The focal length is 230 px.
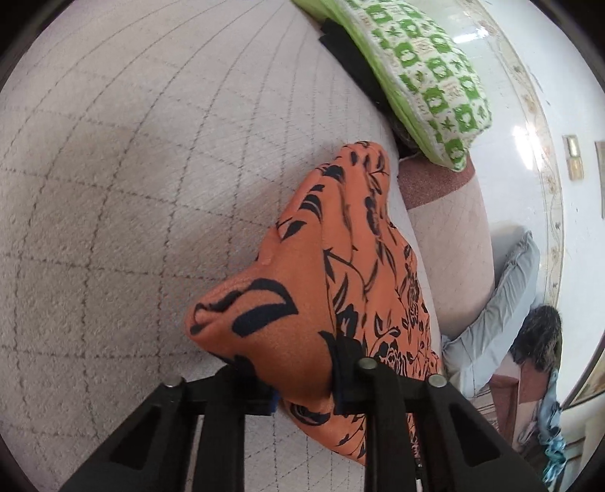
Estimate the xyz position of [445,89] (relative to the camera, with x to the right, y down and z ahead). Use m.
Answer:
(0.230, -0.270, 0.239)

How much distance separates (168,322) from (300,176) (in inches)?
5.43

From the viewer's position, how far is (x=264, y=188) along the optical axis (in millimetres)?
141

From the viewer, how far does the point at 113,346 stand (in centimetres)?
6.1

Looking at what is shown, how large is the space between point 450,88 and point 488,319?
591 millimetres

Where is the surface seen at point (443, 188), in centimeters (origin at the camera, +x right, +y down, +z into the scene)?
(31.6, -15.8, 43.0)

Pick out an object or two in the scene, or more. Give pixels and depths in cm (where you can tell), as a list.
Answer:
- orange floral cloth [333, 273]: 12.3 cm
- grey garment [499, 299]
- pale quilted cushion [125, 212]: 7.3 cm
- green patterned pillow [427, 76]

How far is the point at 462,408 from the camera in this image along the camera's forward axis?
0.162 ft

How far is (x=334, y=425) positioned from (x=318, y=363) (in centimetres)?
6.4

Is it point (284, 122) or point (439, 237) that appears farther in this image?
point (439, 237)

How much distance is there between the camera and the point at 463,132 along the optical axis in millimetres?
261

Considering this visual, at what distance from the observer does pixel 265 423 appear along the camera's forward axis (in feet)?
0.349

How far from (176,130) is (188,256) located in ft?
0.225

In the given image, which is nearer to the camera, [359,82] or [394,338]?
[394,338]

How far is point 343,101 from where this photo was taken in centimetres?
27.7

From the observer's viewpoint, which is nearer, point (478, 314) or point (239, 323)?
point (239, 323)

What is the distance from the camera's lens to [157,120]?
3.40 inches

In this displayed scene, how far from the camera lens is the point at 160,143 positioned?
88 millimetres
